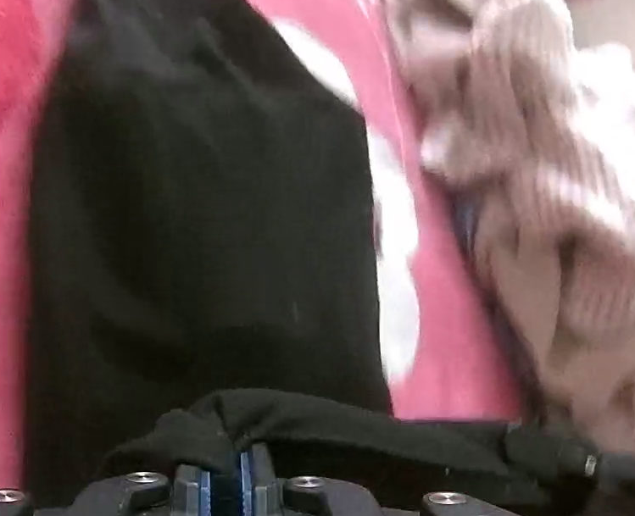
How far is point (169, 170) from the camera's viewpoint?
228mm

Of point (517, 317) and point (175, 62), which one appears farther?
point (517, 317)

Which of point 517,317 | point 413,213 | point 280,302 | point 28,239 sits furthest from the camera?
point 517,317

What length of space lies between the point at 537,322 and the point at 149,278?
0.418 metres

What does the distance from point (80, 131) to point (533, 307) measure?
0.440m

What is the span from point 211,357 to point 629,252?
0.396 meters

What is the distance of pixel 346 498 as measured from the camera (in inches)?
3.97

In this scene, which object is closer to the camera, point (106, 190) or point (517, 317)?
point (106, 190)

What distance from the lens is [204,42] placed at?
0.278 meters

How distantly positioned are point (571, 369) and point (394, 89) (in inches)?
11.38

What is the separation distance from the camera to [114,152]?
21.8cm

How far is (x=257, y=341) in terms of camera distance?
0.778ft

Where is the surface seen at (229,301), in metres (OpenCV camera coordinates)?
(-0.032, 0.016, 0.233)

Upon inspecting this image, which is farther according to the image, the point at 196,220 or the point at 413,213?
the point at 413,213

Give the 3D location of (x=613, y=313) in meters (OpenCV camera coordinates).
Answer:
(0.261, 0.044, 0.514)

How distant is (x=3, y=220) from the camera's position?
0.186 metres

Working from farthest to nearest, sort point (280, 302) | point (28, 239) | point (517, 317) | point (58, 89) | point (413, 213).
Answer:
point (517, 317) > point (413, 213) > point (280, 302) > point (58, 89) > point (28, 239)

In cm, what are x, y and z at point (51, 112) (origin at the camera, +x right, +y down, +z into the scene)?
(-9.5, -5.5, 21.4)

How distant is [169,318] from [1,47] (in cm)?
12.0

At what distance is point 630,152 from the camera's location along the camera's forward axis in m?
0.543

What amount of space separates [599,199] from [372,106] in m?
0.205

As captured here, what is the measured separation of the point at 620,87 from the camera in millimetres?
633

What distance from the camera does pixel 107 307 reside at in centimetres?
20.0
